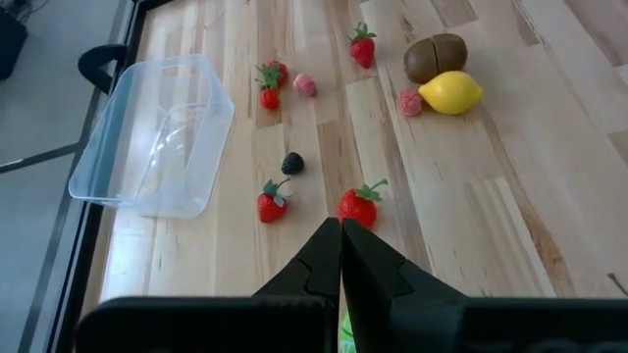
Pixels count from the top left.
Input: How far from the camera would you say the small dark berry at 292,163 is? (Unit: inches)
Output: It's roughly 13.8 inches from the lens.
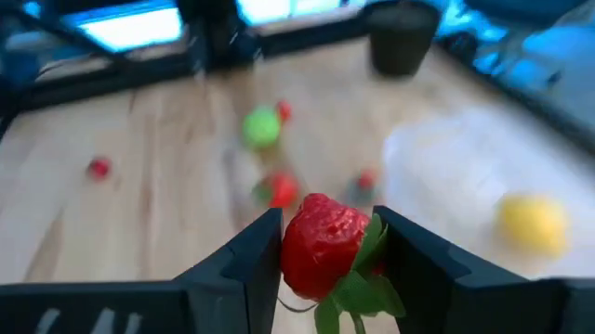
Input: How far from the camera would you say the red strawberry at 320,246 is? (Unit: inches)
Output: It's roughly 3.4 inches from the lens.
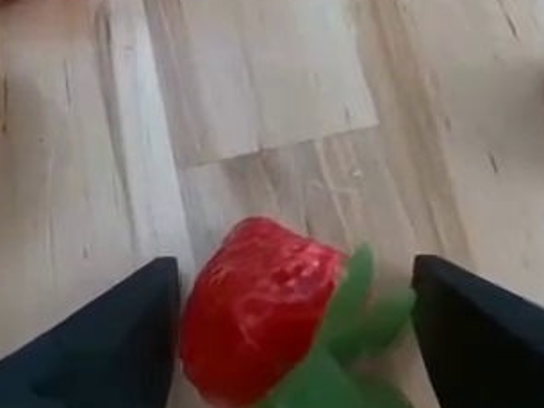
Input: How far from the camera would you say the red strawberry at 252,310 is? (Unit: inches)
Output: It's roughly 3.6 inches from the lens.
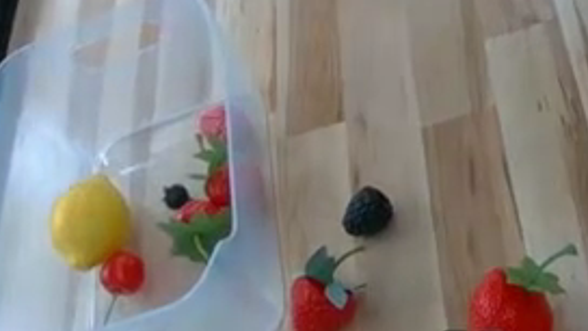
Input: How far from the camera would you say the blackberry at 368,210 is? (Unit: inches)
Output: It's roughly 13.7 inches from the lens.
